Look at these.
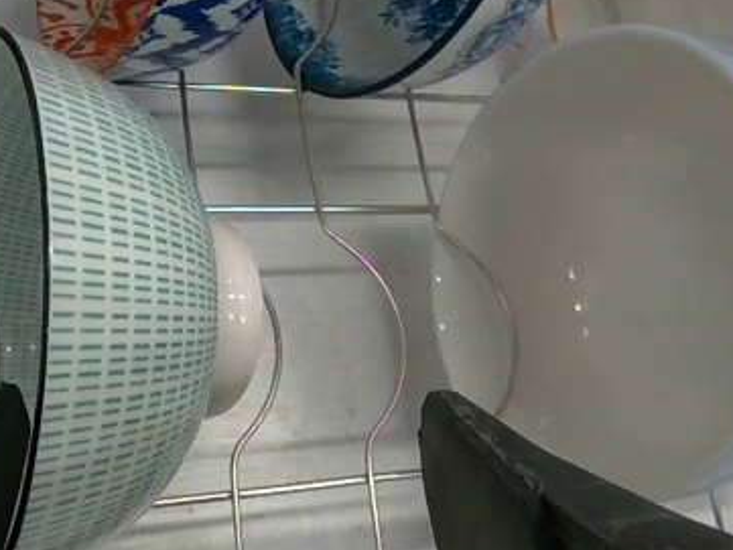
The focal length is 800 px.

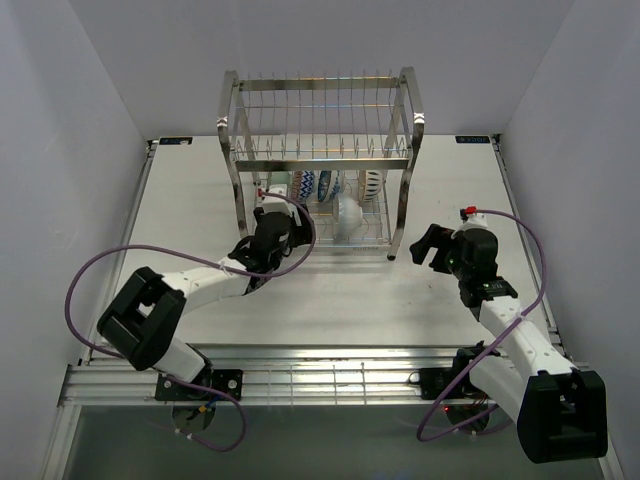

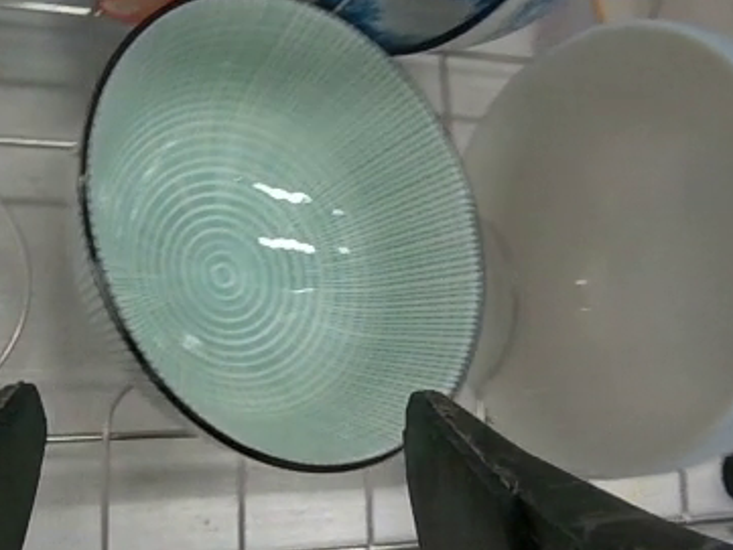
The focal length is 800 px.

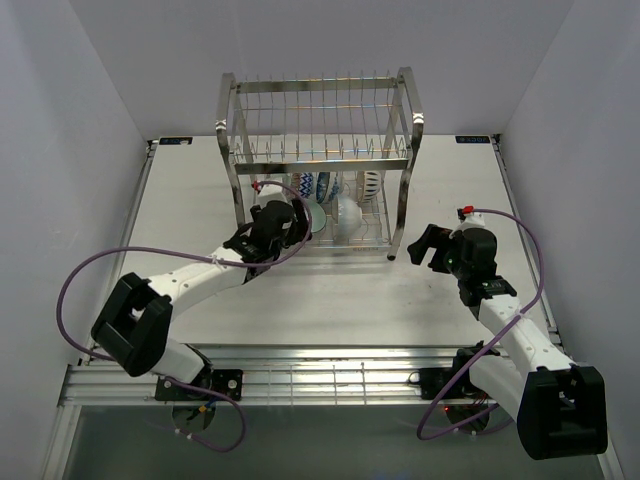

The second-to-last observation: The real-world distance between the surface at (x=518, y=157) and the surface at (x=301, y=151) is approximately 0.074m.
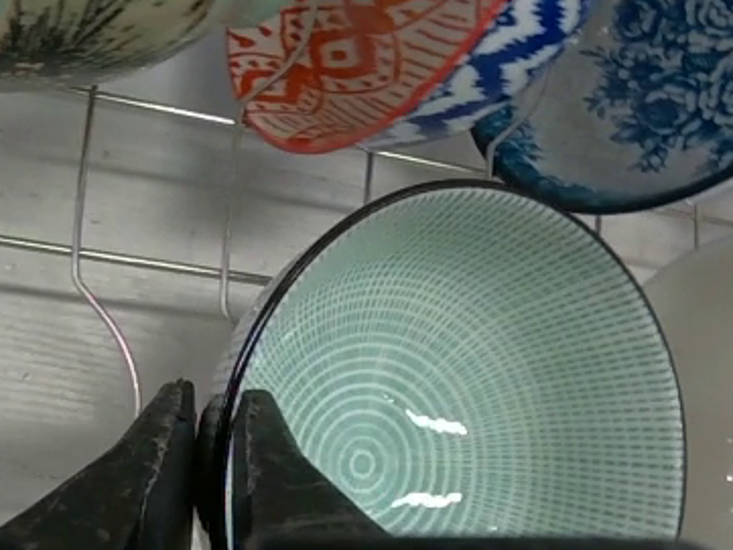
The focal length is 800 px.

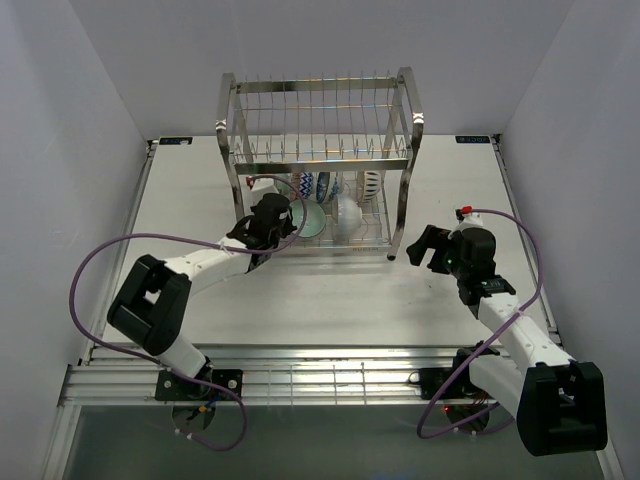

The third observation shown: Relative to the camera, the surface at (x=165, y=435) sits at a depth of 0.257m.
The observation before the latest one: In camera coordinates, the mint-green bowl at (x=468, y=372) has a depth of 0.181m.
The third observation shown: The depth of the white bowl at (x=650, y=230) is 0.229m.
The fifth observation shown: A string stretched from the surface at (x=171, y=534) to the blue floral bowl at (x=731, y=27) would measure 0.213m.
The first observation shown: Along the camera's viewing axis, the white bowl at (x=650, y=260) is 0.217m out.
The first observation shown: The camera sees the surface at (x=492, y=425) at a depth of 0.123m.
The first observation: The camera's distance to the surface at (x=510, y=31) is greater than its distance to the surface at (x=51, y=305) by 0.113m.
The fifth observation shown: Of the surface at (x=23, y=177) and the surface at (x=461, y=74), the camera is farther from the surface at (x=23, y=177).
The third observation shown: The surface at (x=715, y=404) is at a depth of 0.183m.
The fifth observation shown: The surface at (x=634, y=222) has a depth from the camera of 0.320m.
